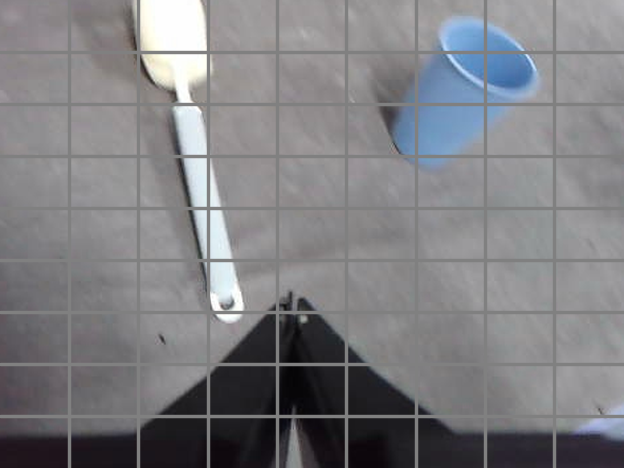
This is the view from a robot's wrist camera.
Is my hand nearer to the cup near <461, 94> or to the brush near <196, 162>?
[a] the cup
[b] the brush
b
